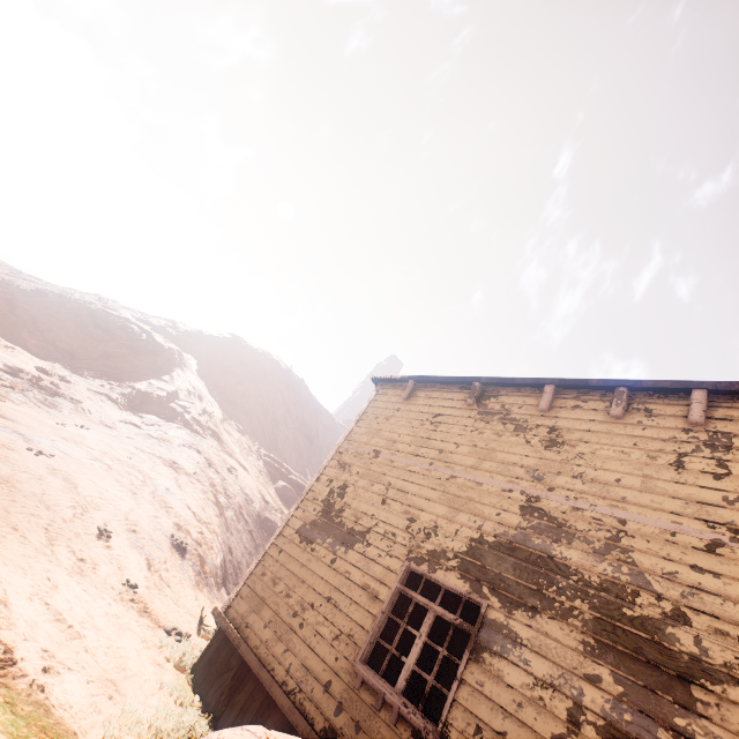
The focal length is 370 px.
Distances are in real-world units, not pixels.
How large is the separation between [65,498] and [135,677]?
19.9ft

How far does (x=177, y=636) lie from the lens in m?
7.79

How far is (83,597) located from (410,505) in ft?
20.2

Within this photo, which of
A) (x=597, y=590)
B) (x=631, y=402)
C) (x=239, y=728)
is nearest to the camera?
(x=239, y=728)

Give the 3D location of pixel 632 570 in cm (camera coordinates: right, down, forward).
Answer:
(301, 231, 423)

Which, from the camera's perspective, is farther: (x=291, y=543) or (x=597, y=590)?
(x=291, y=543)

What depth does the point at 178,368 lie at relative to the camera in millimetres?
32125

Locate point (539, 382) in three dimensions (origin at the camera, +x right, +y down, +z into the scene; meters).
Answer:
(3.09, 0.24, 6.71)

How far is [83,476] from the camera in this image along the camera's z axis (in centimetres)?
1134

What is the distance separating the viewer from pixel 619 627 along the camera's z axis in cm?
395

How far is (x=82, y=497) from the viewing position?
1017 cm

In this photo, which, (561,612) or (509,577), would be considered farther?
(509,577)

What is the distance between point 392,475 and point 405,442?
0.78 meters

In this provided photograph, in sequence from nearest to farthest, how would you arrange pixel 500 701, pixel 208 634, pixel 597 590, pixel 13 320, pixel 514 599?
pixel 500 701 < pixel 597 590 < pixel 514 599 < pixel 208 634 < pixel 13 320

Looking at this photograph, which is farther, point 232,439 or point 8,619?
point 232,439

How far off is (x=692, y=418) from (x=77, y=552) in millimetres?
11781

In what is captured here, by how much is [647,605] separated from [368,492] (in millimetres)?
4510

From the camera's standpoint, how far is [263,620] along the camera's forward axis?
6434 millimetres

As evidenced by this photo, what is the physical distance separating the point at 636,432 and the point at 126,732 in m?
7.54

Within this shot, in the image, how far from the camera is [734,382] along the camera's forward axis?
4.87 metres

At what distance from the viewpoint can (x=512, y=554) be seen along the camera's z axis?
5055mm

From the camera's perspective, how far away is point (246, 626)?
6.57 meters

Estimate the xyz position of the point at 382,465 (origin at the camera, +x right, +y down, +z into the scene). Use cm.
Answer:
(28, 200, 766)
